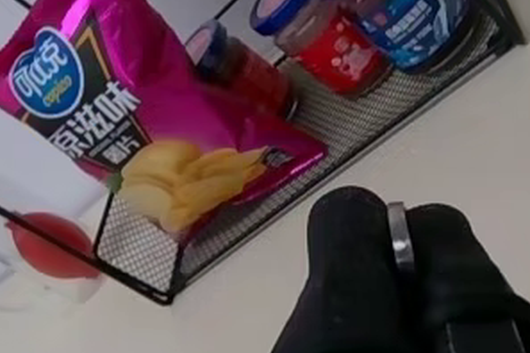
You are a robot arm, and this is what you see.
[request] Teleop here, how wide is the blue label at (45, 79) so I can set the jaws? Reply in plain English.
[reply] I'd put it at 45 millimetres.
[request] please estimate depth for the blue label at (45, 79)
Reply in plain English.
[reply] The depth is 410 millimetres.
